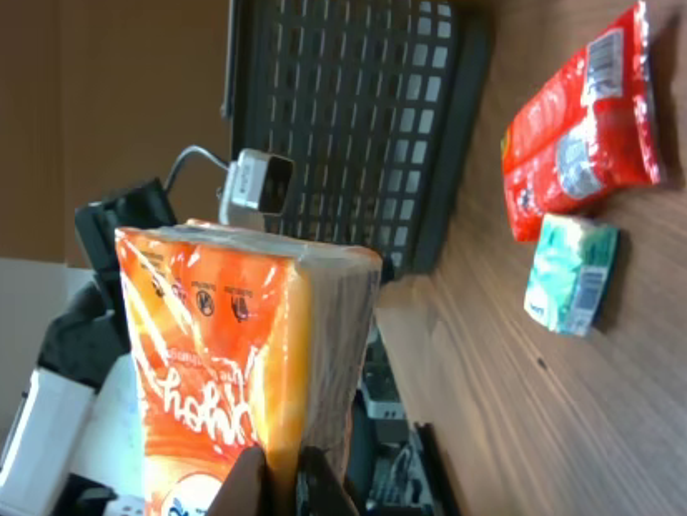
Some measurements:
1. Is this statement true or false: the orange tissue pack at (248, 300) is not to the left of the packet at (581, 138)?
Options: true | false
false
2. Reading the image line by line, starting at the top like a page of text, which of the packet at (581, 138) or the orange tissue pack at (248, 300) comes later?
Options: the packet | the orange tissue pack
the orange tissue pack
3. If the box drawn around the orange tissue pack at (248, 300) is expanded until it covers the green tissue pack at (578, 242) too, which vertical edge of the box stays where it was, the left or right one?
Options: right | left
left
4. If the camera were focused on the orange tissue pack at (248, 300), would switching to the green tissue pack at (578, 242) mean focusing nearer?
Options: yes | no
no
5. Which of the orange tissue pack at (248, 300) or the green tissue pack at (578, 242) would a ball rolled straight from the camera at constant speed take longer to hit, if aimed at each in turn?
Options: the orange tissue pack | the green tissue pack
the green tissue pack
